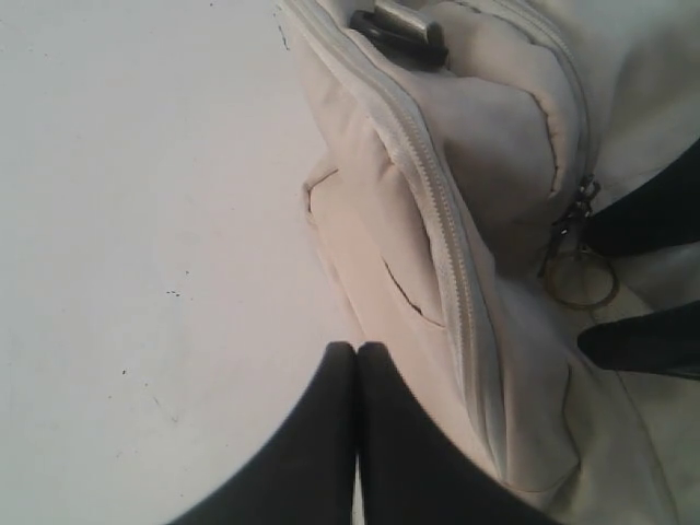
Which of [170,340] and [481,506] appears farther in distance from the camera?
[170,340]

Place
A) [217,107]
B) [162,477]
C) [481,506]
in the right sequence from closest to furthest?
[481,506] < [162,477] < [217,107]

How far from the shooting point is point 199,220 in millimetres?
379

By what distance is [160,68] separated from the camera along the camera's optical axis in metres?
0.440

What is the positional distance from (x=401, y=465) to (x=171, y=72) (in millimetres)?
428

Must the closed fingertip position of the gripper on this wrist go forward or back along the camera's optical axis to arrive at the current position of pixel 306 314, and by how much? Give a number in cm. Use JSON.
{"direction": "forward", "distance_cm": 22.3}

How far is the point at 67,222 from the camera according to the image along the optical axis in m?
0.386

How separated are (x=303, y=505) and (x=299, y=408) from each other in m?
0.026

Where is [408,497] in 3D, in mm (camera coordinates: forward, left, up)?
(64, -7, -31)

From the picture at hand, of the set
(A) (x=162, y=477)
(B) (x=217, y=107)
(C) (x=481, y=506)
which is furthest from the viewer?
(B) (x=217, y=107)

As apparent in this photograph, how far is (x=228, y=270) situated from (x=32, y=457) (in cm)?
15.6

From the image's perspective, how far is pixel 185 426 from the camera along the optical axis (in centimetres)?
32.0

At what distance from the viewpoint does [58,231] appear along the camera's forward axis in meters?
0.383

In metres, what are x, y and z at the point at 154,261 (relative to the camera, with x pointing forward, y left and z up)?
(0.368, 0.132, -0.016)

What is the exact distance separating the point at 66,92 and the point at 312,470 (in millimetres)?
452

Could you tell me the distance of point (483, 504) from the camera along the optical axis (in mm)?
62

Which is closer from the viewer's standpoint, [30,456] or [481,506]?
[481,506]

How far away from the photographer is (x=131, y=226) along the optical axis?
1.250 ft

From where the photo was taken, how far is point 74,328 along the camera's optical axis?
0.352m

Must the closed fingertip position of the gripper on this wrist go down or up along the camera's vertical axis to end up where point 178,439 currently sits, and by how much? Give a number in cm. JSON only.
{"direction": "down", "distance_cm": 8.6}

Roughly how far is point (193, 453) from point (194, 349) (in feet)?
0.199

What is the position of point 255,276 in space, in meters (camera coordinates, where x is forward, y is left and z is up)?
(0.357, 0.062, -0.025)

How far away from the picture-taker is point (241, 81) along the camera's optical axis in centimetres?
42.9

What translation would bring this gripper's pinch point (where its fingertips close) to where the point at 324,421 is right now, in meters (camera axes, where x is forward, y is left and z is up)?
(-0.036, 0.005, 0.004)

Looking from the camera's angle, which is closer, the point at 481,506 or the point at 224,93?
the point at 481,506

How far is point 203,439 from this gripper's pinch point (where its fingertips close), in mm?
231
